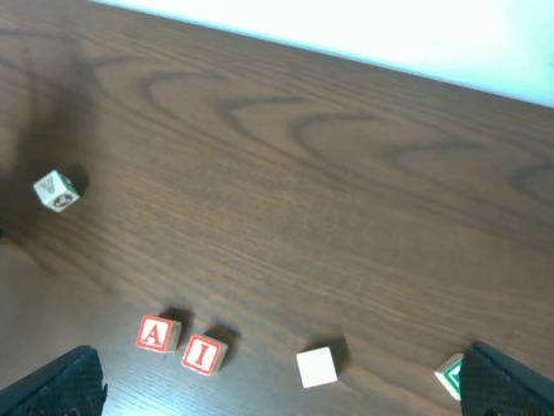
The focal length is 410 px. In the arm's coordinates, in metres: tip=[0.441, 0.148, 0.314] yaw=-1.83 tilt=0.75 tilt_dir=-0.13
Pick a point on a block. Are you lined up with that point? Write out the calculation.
Block: pixel (317, 365)
Going straight down, the gripper lands at: (315, 365)
Offset right in the image ≈ 0.002 m
Offset up in the image ≈ 0.000 m
Image right, in the arm's axes = (cos(yaw), sin(yaw)) = (cos(-1.83), sin(-1.83)) = (-0.256, -0.967)
Image up, in the arm's axes = (-sin(yaw), cos(yaw)) = (0.967, -0.256)
Move = offset right × image right + offset up × image up = 0.002 × (-0.256, -0.967) + 0.000 × (0.967, -0.256) = (-0.001, -0.002) m
Target = tip + move = (0.441, 0.148) + (-0.001, -0.002) = (0.440, 0.146) m
Length of the move = √((-0.001)² + (-0.002)²) = 0.002 m
Lined up (within 0.02 m)? 0.002 < 0.02, so yes
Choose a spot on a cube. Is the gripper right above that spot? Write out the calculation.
Cube: pixel (204, 354)
Going straight down, the gripper lands at: (315, 365)
Offset right in the image ≈ -0.103 m
Offset up in the image ≈ 0.009 m
Image right, in the arm's axes = (cos(yaw), sin(yaw)) = (cos(-1.83), sin(-1.83)) = (-0.256, -0.967)
Image up, in the arm's axes = (-sin(yaw), cos(yaw)) = (0.967, -0.256)
Move = offset right × image right + offset up × image up = -0.103 × (-0.256, -0.967) + 0.009 × (0.967, -0.256) = (0.035, 0.097) m
Target = tip + move = (0.441, 0.148) + (0.035, 0.097) = (0.476, 0.245) m
Length of the move = √(0.035² + 0.097²) = 0.103 m
Lined up (within 0.02 m)? 0.103 ≥ 0.02, so no
